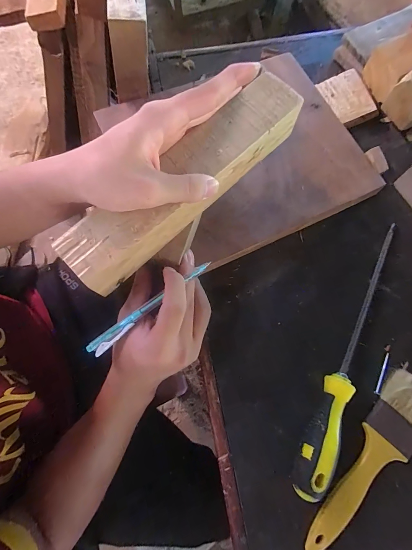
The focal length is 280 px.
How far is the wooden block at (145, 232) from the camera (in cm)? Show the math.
Opposite edges: (75, 272), (291, 88)
True size across the line of sight ~ 25.0 cm
Size in the image = sqrt((291 - 75)**2 + (272 - 88)**2) = 284 px
Distance from the camera = focal length * true size / size in the image = 280 * 25.0 / 284 = 24.6 cm
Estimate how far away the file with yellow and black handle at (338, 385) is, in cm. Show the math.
Opposite edges: (394, 225), (303, 499)
True size across the line of sight ~ 28.0 cm
Size in the image = sqrt((394 - 303)**2 + (499 - 225)**2) = 289 px
Distance from the camera = focal length * true size / size in the image = 280 * 28.0 / 289 = 27.1 cm
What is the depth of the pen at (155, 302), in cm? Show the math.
Opposite edges: (94, 355), (210, 261)
True size across the line of sight ~ 13.5 cm
Size in the image = sqrt((210 - 94)**2 + (355 - 261)**2) = 149 px
Distance from the camera = focal length * true size / size in the image = 280 * 13.5 / 149 = 25.4 cm
